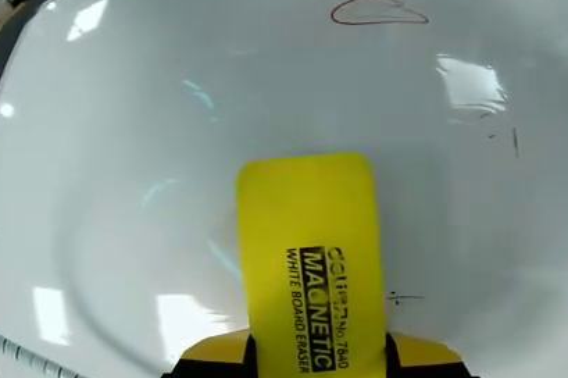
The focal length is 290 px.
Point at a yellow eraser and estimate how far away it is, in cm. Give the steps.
Pixel: (306, 209)
Edge pixels: (247, 301), (382, 292)
Span in pixels = √((382 − 247)² + (301 − 292)²) = 135 px
Actual span ≈ 4.5 cm
Distance from the camera = focal length × actual span / span in pixels = 290 × 4.5 / 135 = 9.7 cm
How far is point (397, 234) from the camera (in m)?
0.125
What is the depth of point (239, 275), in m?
0.123
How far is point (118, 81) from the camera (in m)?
0.137
